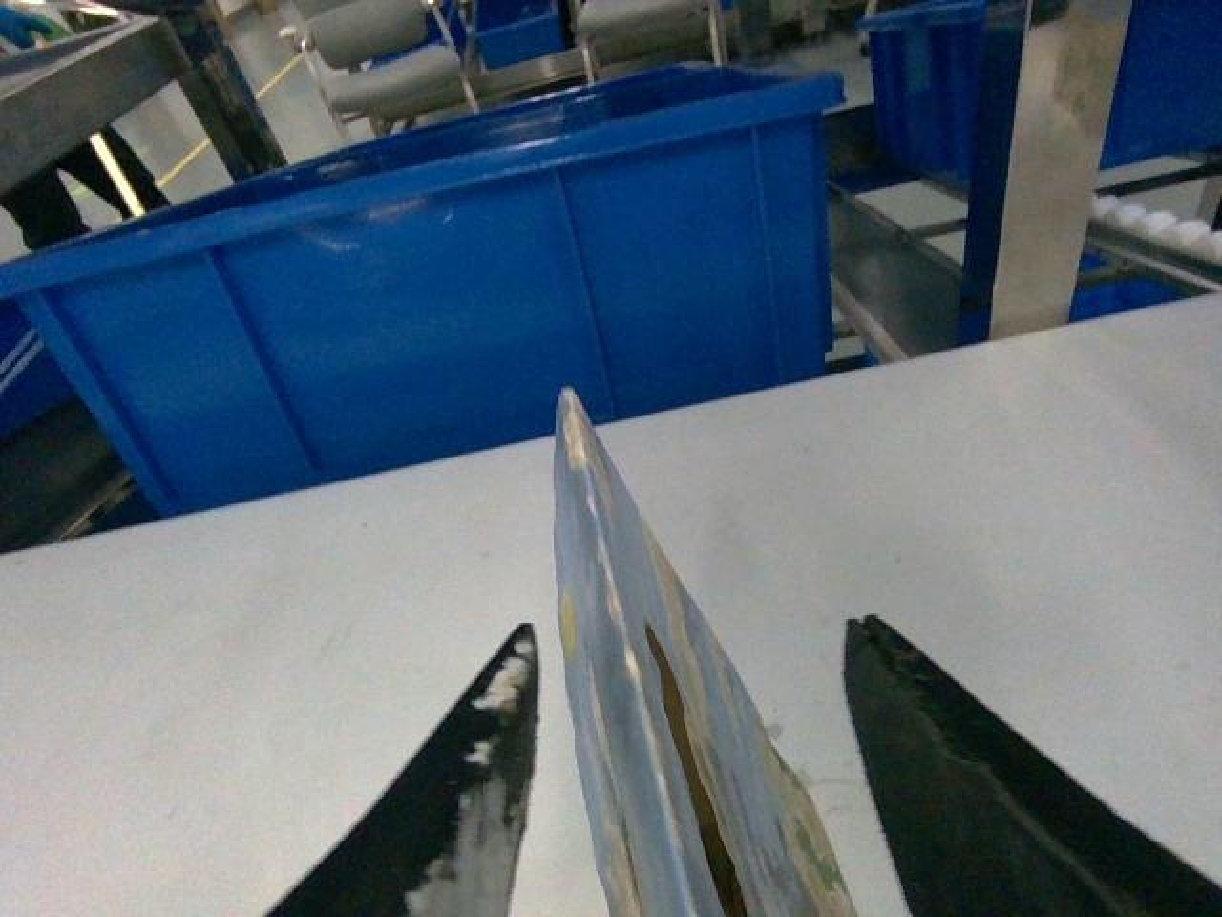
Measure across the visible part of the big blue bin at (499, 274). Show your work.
Physical span ≈ 43.9 cm
Endpoints: (65, 368), (826, 204)
Span in pixels = √((826 − 65)² + (368 − 204)²) = 778 px
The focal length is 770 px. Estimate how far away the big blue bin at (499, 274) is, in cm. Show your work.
Depth = focal length × physical span ÷ span in pixels = 770 × 43.9 ÷ 778 = 43.4 cm
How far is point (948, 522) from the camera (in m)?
0.296
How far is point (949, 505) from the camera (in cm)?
30.2
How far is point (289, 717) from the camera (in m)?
0.292
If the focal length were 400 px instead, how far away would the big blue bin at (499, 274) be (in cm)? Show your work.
Depth = focal length × physical span ÷ span in pixels = 400 × 43.9 ÷ 778 = 22.6 cm
